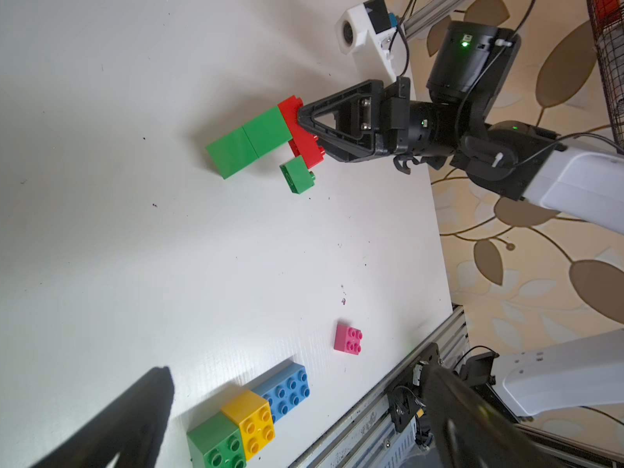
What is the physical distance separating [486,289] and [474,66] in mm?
573

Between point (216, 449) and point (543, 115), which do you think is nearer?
point (216, 449)

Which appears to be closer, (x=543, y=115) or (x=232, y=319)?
(x=232, y=319)

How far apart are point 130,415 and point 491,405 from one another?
45.4cm

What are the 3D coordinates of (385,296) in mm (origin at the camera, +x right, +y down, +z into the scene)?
(125, 102, 456)

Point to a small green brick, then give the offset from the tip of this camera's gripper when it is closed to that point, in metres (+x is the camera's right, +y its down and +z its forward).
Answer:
(298, 174), offset (-0.010, -0.107, 0.170)

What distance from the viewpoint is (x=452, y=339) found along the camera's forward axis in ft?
2.063

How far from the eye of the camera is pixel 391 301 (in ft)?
1.529

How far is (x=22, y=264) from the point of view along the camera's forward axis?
0.162 m

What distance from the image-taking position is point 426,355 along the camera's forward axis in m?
0.511

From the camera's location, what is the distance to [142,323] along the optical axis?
0.204 meters

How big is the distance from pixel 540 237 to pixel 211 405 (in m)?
0.709

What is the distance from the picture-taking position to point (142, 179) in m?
0.217

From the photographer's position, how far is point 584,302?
0.558 meters

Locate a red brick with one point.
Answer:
(305, 141)

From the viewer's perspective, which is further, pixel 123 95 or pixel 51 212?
pixel 123 95

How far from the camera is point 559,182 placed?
0.258 m

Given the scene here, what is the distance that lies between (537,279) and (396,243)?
36.5 cm

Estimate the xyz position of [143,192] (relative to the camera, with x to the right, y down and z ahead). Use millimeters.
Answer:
(-145, -33, 217)
